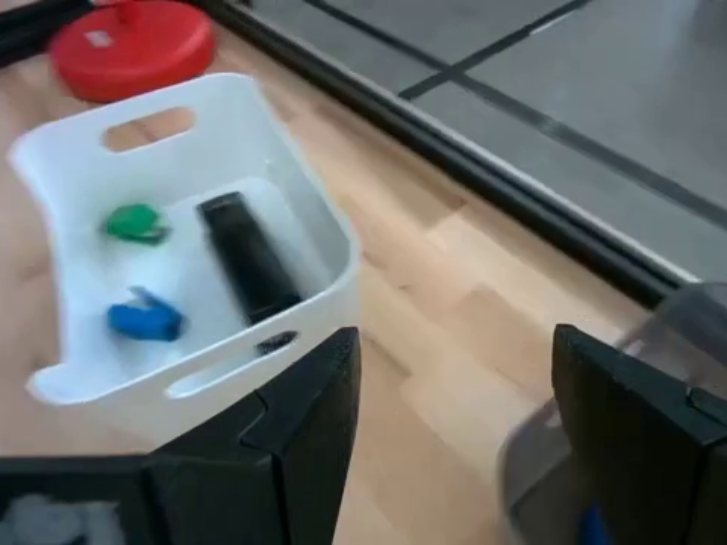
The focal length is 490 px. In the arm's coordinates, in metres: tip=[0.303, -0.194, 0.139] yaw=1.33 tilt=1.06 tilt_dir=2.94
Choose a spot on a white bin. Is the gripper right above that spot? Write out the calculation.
White bin: pixel (155, 386)
Spot straight below the gripper: (462, 523)
Offset right in the picture ≈ -0.118 m
Offset up in the picture ≈ 0.032 m
Picture right, in the arm's axes = (cos(yaw), sin(yaw)) = (cos(1.33), sin(1.33)) = (0.238, 0.971)
Picture up, in the arm's axes = (-sin(yaw), cos(yaw)) = (-0.971, 0.238)
Move = offset right × picture right + offset up × picture up = -0.118 × (0.238, 0.971) + 0.032 × (-0.971, 0.238) = (-0.059, -0.107) m
Target = tip + move = (0.303, -0.194) + (-0.059, -0.107) = (0.244, -0.301) m
Distance to move = √((-0.059)² + (-0.107)²) = 0.122 m
Lined up (within 0.02 m)? 0.122 ≥ 0.02, so no
